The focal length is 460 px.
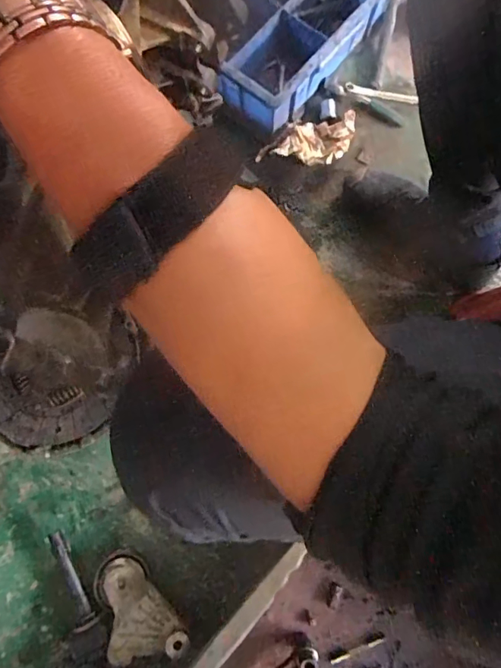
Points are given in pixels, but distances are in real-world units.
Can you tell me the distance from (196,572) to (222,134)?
0.616 m

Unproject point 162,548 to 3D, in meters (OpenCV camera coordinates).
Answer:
(-0.112, 0.275, 0.585)

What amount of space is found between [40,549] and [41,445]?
0.138m

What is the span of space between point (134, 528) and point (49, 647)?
17.1 centimetres

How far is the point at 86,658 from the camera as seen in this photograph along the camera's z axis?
1.817ft

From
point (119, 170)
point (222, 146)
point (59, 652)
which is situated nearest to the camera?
point (119, 170)

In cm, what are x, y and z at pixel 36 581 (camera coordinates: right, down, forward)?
(-28.1, 32.3, 59.8)

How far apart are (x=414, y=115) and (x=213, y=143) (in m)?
0.332

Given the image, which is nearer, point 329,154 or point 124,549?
point 124,549

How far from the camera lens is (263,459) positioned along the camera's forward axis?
0.496ft

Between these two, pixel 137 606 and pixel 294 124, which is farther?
pixel 294 124

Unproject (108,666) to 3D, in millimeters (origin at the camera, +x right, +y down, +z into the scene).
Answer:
(-168, 393, 538)

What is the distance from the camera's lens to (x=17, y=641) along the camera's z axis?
582 millimetres

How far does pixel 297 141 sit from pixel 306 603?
0.667 meters

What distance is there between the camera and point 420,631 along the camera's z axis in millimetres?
595

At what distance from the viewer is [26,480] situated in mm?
631

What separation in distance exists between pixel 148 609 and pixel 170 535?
85 mm

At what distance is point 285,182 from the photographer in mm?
712

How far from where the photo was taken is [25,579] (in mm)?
599

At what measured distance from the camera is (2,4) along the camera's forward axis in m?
0.115

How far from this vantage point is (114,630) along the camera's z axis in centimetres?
55.7

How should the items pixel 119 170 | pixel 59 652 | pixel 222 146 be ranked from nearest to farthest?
pixel 119 170 → pixel 59 652 → pixel 222 146

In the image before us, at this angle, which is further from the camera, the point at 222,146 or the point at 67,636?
the point at 222,146
